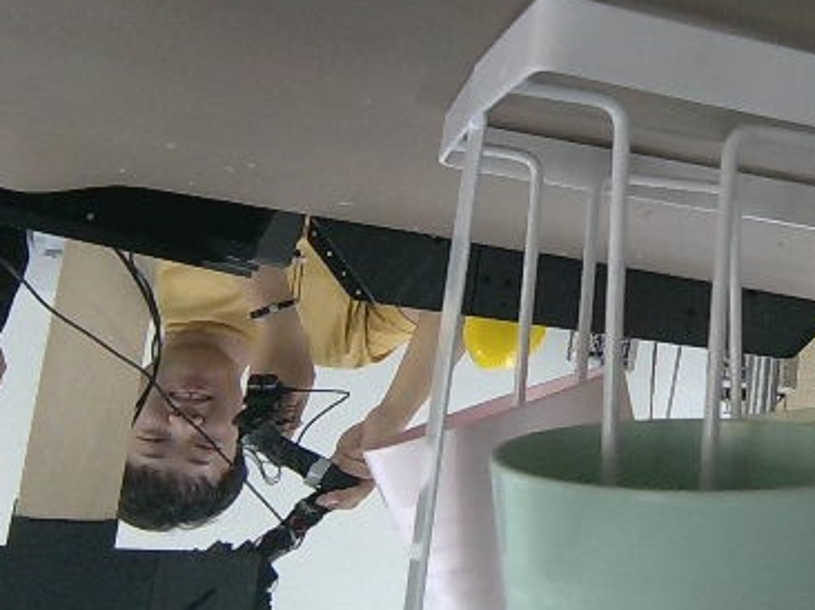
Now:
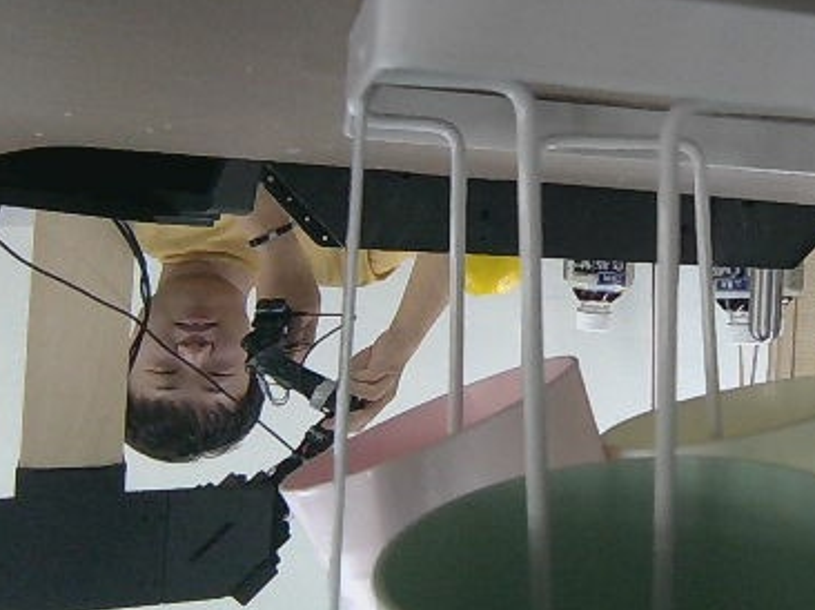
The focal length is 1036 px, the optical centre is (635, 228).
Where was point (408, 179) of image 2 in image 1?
[438, 242]
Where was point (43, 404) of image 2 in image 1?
[45, 453]
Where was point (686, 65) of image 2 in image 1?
[756, 89]
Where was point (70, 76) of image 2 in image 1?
[206, 101]
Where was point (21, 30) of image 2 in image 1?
[206, 47]
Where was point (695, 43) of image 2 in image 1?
[763, 74]
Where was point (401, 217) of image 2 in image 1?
[431, 278]
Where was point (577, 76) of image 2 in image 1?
[677, 90]
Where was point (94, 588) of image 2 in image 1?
out of view
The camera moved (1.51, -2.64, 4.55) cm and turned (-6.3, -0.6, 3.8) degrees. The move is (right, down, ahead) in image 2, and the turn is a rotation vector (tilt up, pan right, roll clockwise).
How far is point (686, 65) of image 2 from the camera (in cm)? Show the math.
Match in image 1: (756, 89)
Lens distortion: small
Corrected for the turn = (756, 89) rotated by (6.3, 0.6, -3.8) degrees = (756, -38)
Disparity in y = -38 - 65 = -103 px
Pixels from centre = -38 - 228 = -266 px
Depth = (focal length · move down - pixels from centre · move ahead) / disparity = (1036 · (-2.64) - (-266) · 4.55) / (-103) = (-2735.04 - (-1210.3)) / (-103) = -1524.74 / (-103) = 14.8 cm
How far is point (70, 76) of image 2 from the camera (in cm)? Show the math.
Match in image 1: (206, 101)
Lens distortion: small
Corrected for the turn = (206, 101) rotated by (6.3, 0.6, -3.8) degrees = (200, 13)
Disparity in x = 200 - 70 = 130 px
Pixels from centre = 200 - 635 = -435 px
Depth = (focal length · move right - pixels from centre · move ahead) / disparity = (1036 · 1.51 - (-435) · 4.55) / 130 = (1564.36 - (-1979.25)) / 130 = 3543.61 / 130 = 27.3 cm
